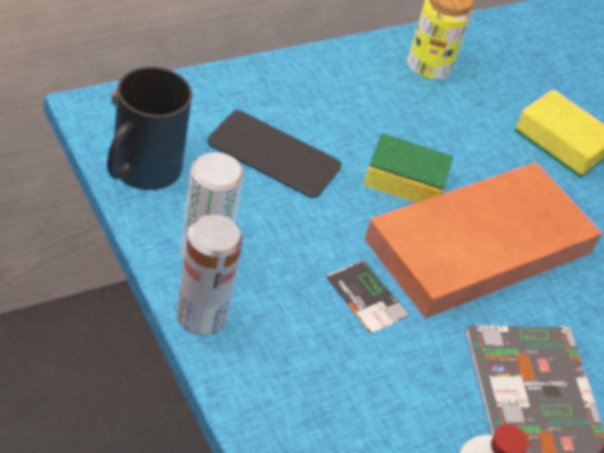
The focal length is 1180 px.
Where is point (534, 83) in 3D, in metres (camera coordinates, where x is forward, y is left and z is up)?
(1.578, -0.308, 0.190)

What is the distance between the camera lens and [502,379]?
122.4 centimetres

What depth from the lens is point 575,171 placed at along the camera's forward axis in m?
1.465

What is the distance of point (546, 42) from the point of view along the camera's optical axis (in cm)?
164.4

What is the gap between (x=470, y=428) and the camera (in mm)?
1187

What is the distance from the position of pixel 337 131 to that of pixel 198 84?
0.602 feet

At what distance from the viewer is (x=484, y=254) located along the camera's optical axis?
4.269ft

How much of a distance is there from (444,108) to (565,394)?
0.443 meters

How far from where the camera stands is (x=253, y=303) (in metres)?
1.246

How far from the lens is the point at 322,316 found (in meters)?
1.250

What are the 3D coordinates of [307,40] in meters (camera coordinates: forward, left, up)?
(1.913, -0.009, 0.301)

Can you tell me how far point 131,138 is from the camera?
1275 mm
